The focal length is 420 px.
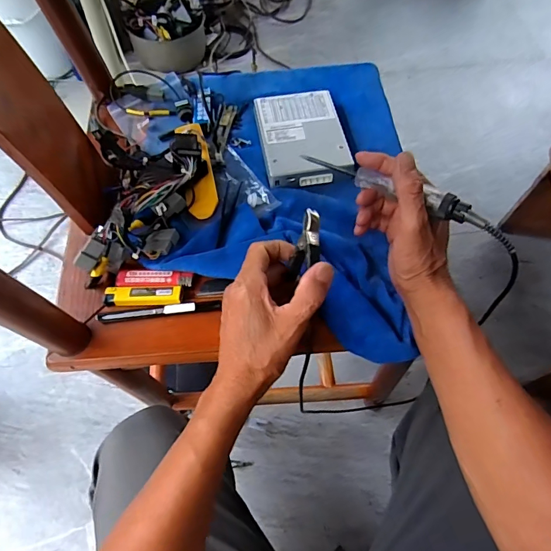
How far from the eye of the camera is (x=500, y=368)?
34.7 centimetres

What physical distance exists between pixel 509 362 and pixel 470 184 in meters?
0.467

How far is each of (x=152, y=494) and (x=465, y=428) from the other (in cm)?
25.7

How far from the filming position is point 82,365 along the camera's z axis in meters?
0.416

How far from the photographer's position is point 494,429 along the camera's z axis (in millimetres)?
334

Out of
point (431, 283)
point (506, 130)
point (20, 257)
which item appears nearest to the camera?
point (431, 283)

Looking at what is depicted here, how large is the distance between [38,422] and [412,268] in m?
0.739

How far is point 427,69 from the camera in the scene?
1286 mm

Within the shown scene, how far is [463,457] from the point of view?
1.165 ft

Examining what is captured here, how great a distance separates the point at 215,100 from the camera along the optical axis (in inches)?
22.74

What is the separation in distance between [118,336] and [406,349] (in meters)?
0.290

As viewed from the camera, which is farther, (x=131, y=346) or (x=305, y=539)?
(x=305, y=539)

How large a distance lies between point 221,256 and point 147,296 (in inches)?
3.45

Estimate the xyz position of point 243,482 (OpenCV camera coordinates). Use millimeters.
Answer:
(-58, 367, 737)

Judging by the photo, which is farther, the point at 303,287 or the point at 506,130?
the point at 506,130

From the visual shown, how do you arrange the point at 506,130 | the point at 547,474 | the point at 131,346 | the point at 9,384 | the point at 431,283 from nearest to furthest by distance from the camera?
the point at 547,474, the point at 431,283, the point at 131,346, the point at 9,384, the point at 506,130

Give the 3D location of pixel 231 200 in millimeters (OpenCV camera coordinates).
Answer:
(-53, -90, 500)

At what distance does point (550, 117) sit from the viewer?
1077mm

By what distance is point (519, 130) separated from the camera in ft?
3.659

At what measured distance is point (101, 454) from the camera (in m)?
0.529

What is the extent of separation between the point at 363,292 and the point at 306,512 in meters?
0.490

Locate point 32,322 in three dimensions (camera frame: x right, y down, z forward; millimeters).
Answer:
(-208, 40, 355)

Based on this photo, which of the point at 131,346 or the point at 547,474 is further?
the point at 131,346
